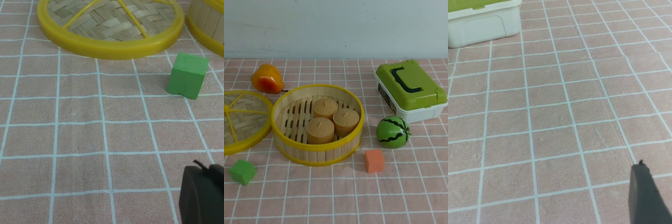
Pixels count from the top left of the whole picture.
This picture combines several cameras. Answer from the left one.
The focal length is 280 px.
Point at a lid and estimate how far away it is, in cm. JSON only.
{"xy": [110, 46], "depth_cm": 35.2}
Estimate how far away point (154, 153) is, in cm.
25.7
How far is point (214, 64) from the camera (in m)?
0.36
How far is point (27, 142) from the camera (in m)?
0.26
